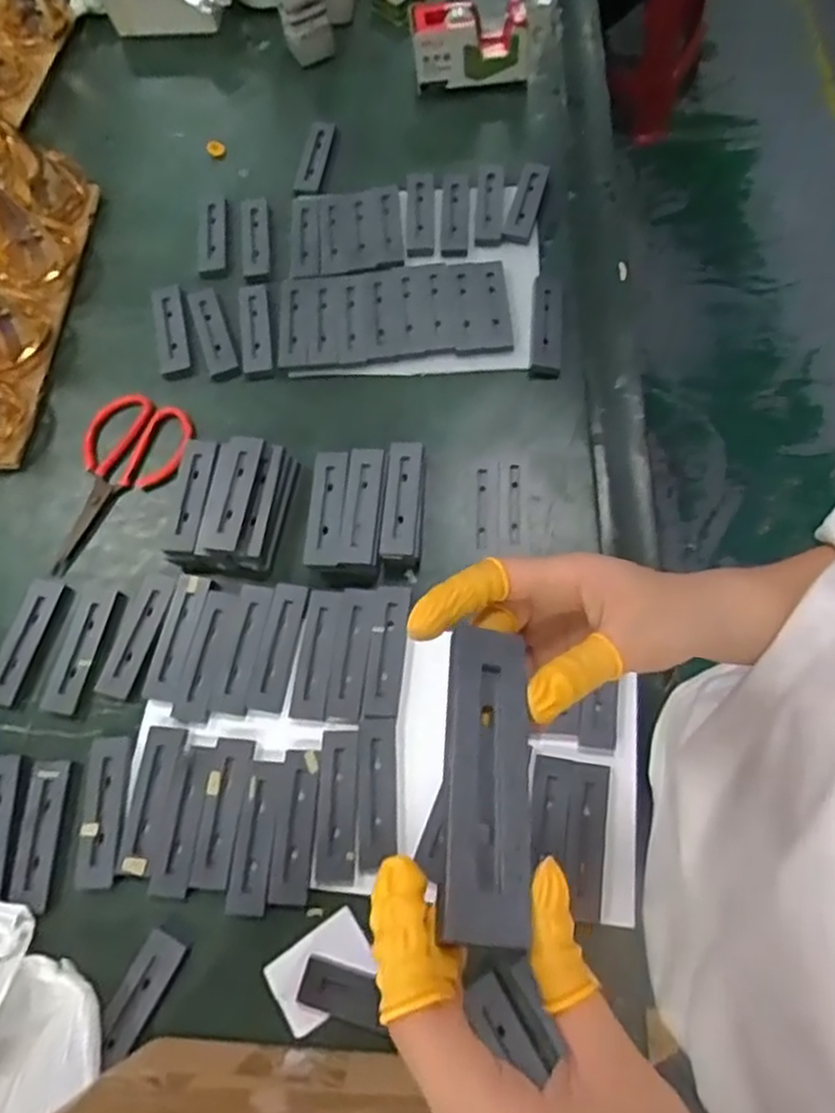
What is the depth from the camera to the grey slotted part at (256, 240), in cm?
79.7
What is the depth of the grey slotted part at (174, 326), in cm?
75.1
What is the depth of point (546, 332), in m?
0.73
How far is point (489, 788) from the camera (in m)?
0.26
